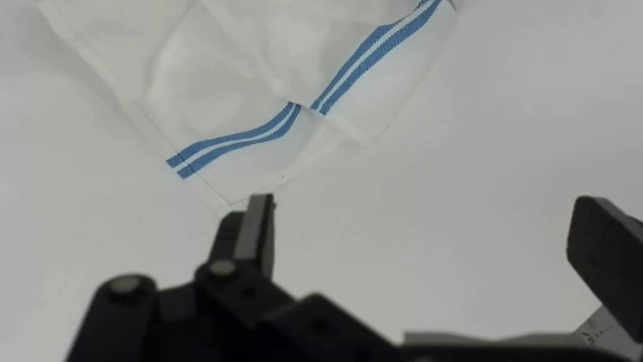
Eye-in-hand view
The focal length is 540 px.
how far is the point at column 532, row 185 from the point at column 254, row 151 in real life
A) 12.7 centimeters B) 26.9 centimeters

B)

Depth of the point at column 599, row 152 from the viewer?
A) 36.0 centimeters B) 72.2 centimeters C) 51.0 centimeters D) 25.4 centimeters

C)

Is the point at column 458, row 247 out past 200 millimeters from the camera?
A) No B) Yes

B)

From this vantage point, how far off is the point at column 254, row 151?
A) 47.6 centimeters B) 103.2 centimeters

A)

